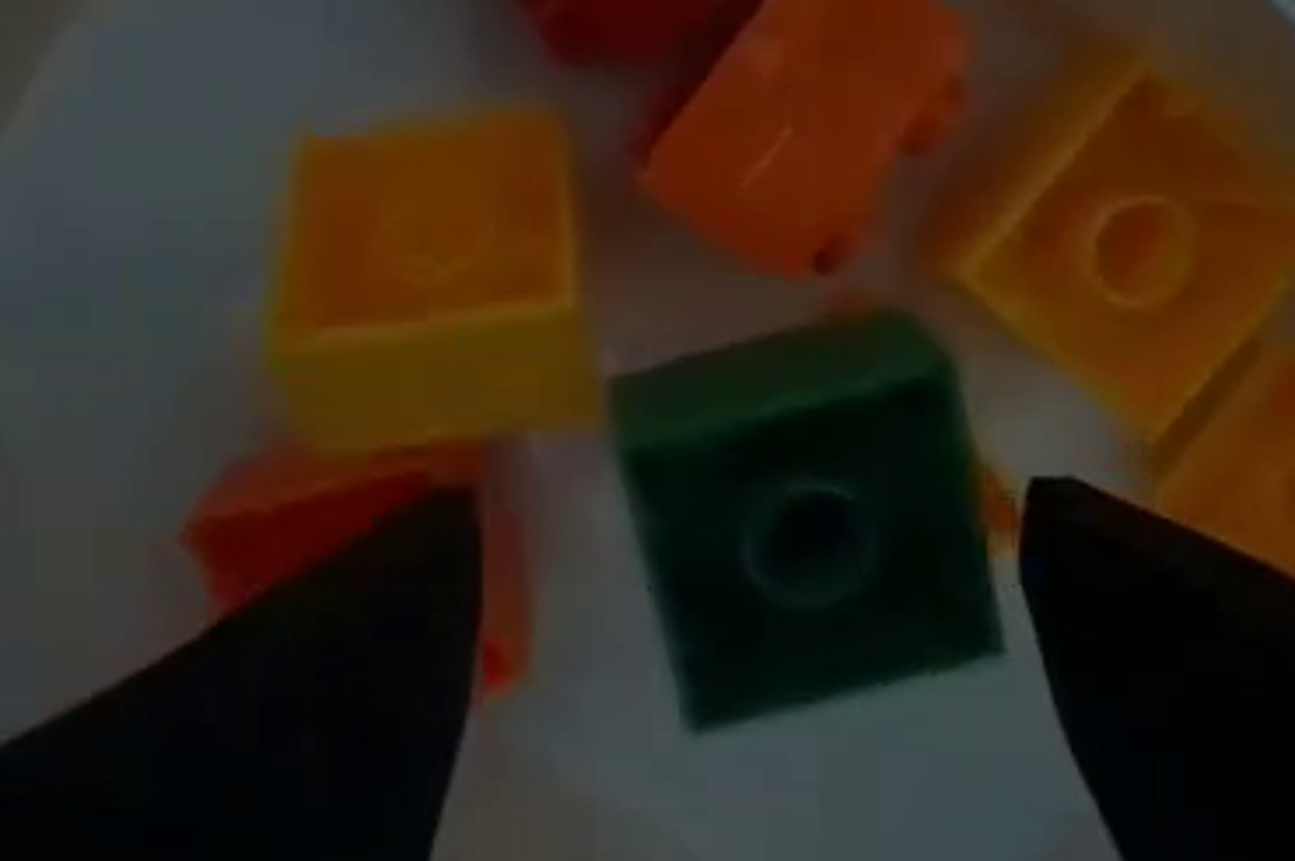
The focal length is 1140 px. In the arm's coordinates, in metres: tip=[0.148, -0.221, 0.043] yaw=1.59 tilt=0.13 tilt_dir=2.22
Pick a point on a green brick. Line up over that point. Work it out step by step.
Green brick: at (799, 519)
Spot straight below the gripper: (754, 506)
Offset right in the image ≈ 0.005 m
Offset up in the image ≈ -0.002 m
Image right, in the arm's axes = (cos(yaw), sin(yaw)) = (cos(1.59), sin(1.59)) = (-0.019, 1.000)
Image up, in the arm's axes = (-sin(yaw), cos(yaw)) = (-1.000, -0.019)
Move = offset right × image right + offset up × image up = 0.005 × (-0.019, 1.000) + (-0.002) × (-1.000, -0.019) = (0.002, 0.005) m
Goal = tip + move = (0.148, -0.221) + (0.002, 0.005) = (0.150, -0.216) m
Length of the move = √(0.002² + 0.005²) = 0.005 m
Lined up already (within 0.02 m)? 0.005 < 0.02, so yes
